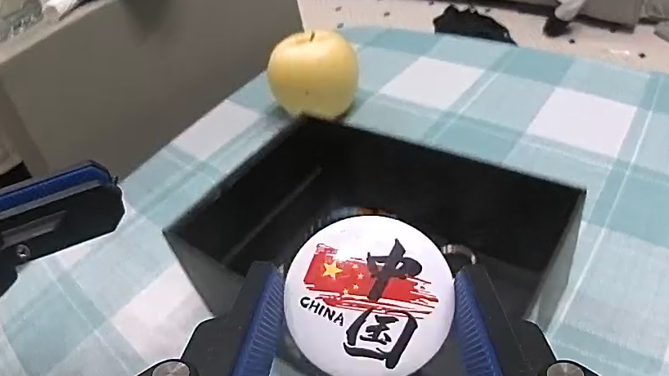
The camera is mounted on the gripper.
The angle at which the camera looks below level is 40 deg.
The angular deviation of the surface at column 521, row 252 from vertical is 2 deg.
